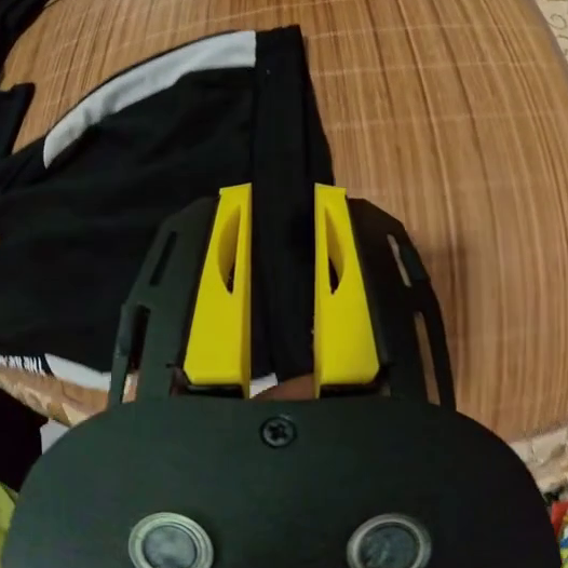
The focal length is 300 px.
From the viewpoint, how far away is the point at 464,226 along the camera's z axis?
265 mm

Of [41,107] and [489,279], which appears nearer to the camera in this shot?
[489,279]

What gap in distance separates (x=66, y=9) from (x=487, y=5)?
33.01 inches

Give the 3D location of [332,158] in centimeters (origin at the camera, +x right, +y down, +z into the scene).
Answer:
(5.1, -12.9, 29.0)

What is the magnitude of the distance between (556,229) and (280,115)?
0.329 m

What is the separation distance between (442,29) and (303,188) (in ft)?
0.917

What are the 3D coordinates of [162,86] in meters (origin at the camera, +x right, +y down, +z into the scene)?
(-0.161, -0.243, 0.308)

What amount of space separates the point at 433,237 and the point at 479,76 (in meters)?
0.204

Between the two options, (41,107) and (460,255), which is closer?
(460,255)

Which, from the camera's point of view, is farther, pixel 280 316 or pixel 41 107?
pixel 41 107

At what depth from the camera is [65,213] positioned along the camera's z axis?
1.119 ft

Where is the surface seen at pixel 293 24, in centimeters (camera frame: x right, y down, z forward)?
(1.1, -32.7, 28.6)

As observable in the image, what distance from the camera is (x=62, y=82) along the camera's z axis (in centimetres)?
37.1

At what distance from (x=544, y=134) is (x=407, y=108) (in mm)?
171

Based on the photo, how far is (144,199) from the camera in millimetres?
314

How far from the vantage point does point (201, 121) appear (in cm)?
29.6

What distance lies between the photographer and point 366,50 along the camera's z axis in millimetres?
272

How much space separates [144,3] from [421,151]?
0.516 m

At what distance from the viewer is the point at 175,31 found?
12.51 inches

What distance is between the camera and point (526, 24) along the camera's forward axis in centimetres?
21.4

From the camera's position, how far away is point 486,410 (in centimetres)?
26.8
